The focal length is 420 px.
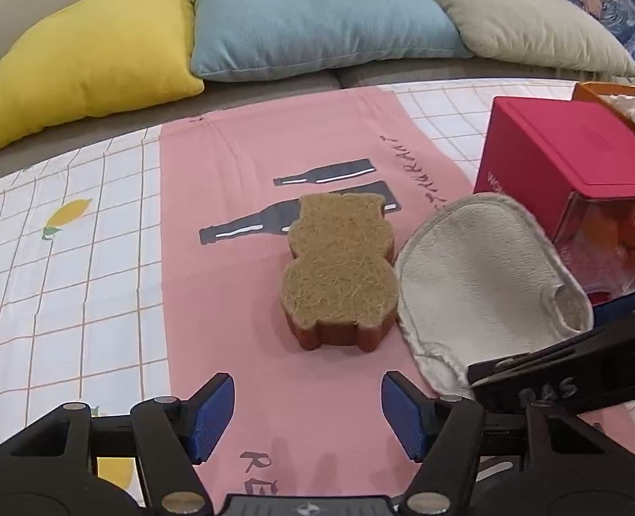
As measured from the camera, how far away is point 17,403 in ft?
0.79

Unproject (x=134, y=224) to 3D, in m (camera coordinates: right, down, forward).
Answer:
(-0.171, -0.033, 0.365)

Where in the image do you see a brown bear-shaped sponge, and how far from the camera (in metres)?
(340, 272), 0.272 metres

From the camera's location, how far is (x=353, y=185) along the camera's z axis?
1.268 ft

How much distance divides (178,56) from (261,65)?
11.6 cm

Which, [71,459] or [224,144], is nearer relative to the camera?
[71,459]

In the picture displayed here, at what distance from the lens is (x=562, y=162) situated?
0.21 m

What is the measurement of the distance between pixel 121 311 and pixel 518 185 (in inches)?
11.92

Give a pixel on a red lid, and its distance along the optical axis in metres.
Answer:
[580,154], 0.218 metres

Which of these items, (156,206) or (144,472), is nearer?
(144,472)

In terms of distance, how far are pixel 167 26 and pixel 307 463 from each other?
607 millimetres

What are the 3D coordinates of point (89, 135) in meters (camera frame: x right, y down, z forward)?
(-0.320, -0.178, 0.512)

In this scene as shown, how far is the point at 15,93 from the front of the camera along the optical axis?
0.47 metres

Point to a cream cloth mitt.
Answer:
[480,278]

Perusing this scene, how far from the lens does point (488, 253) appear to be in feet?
0.85

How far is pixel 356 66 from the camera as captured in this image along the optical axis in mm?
606

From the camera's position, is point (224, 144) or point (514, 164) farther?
point (224, 144)

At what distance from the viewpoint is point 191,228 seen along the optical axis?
35.7 centimetres

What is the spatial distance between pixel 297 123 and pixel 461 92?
23.1 centimetres

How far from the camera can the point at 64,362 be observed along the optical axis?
10.49 inches
